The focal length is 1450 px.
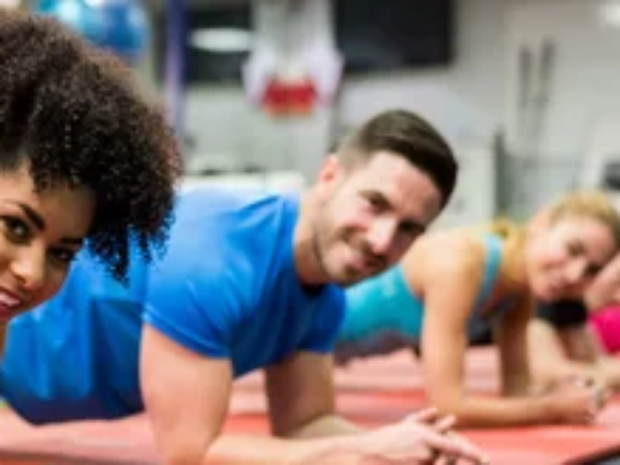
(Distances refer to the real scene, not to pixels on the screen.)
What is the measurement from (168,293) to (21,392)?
68cm

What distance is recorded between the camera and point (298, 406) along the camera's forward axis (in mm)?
2736

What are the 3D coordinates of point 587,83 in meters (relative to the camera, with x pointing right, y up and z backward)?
(2.15, 1.16, -11.53)

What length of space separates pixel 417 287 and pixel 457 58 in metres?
8.40

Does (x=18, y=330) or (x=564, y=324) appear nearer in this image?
(x=18, y=330)

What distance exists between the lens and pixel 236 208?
8.03 ft

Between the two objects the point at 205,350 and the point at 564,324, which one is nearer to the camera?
the point at 205,350

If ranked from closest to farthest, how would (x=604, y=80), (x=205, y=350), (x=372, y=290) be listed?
(x=205, y=350) < (x=372, y=290) < (x=604, y=80)

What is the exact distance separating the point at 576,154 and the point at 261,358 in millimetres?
9206

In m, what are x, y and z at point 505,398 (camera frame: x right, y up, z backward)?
(0.50, -0.43, -3.83)

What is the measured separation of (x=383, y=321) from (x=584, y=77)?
8.02 meters

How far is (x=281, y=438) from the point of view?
2.72 m

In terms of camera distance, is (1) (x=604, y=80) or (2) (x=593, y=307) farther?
(1) (x=604, y=80)

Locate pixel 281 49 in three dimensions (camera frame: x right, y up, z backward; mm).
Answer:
(-242, 1533, -12182)

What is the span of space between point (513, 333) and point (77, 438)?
4.20 feet

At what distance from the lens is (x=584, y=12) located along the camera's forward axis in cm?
1155

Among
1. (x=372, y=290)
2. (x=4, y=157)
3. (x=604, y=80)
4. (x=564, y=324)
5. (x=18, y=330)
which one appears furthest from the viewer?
(x=604, y=80)

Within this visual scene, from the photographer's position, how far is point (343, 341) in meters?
4.03

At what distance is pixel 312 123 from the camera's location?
12.3 m

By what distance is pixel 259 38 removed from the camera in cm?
1226

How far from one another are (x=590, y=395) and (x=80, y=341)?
1450 millimetres

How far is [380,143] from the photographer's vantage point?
238cm

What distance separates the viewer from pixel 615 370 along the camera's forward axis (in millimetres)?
4639
